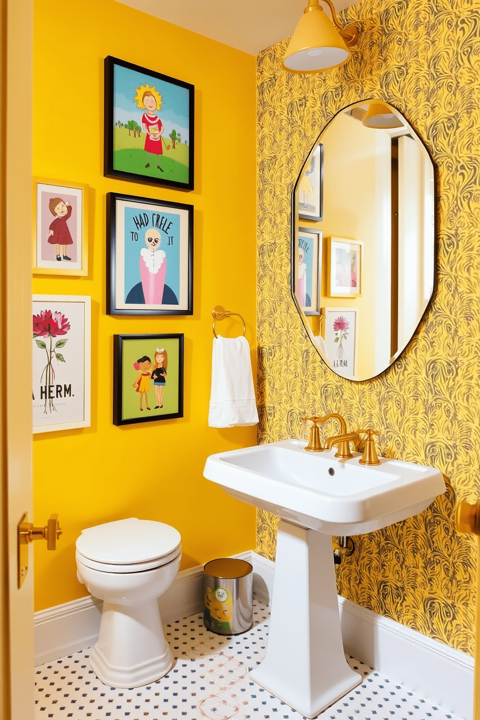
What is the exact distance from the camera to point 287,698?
6.32 ft

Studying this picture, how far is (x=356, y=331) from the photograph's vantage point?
7.38 ft

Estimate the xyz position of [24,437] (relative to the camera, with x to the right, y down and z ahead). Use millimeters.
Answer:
(-301, 108, 792)

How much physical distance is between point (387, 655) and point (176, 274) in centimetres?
171

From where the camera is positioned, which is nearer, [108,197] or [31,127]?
[31,127]

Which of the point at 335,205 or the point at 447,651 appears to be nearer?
the point at 447,651

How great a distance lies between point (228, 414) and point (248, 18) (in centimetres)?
167

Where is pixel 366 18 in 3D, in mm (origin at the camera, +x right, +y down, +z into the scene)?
(482, -1302, 2162)

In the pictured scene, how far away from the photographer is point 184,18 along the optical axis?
235 cm

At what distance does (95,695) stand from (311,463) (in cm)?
110

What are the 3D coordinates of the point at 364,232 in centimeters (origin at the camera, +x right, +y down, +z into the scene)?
(48, -49, 220)

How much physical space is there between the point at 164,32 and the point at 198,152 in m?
0.49

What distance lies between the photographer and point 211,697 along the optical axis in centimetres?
194

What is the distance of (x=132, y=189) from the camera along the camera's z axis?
90.4 inches

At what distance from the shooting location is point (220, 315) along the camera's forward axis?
2.61 meters

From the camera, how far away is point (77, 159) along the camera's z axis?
2.15 m

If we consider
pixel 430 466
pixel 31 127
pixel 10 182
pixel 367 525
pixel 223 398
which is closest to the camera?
pixel 10 182

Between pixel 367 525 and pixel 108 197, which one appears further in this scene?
pixel 108 197

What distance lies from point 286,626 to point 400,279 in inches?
50.9

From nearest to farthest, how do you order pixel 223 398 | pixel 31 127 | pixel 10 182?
pixel 10 182
pixel 31 127
pixel 223 398

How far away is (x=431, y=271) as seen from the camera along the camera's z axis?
196 cm

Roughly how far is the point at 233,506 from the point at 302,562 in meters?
0.82

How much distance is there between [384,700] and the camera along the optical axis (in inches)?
76.5
